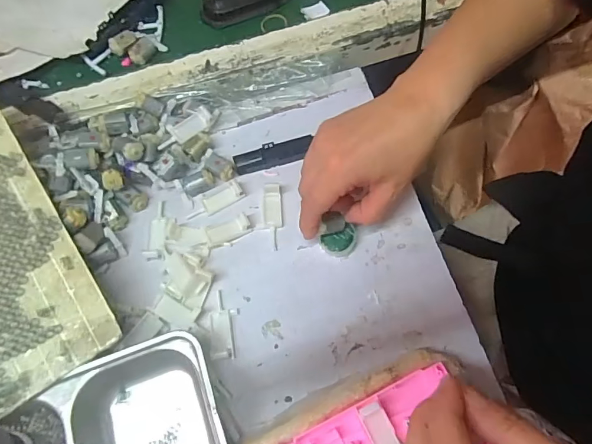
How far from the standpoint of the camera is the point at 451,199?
101.5 cm

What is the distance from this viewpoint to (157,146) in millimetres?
414

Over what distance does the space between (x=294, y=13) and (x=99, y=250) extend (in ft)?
1.088

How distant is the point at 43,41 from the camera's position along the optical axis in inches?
18.81

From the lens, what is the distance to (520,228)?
422 millimetres

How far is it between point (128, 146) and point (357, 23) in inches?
10.73

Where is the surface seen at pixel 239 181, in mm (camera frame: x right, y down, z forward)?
(-56, -40, 416)

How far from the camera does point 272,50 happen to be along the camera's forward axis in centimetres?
44.8

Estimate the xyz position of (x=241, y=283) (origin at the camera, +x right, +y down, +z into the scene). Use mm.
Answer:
(-49, 56, 381)

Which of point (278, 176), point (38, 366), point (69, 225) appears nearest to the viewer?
point (38, 366)

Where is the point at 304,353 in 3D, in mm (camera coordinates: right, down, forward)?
(8, 111, 356)

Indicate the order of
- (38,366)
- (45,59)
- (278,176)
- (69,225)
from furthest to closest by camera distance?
(45,59) → (278,176) → (69,225) → (38,366)

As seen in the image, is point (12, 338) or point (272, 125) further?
point (272, 125)

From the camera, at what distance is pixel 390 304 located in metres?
0.363

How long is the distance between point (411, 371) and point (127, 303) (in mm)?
246

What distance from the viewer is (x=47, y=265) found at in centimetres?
34.8

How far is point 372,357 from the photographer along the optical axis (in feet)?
1.148

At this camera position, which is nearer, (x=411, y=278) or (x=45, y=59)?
(x=411, y=278)

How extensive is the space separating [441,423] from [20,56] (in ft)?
1.743

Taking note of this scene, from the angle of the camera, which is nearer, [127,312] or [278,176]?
[127,312]

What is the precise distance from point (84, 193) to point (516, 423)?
1.232 feet

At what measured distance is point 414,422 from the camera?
0.742 ft

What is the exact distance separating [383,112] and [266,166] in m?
0.144
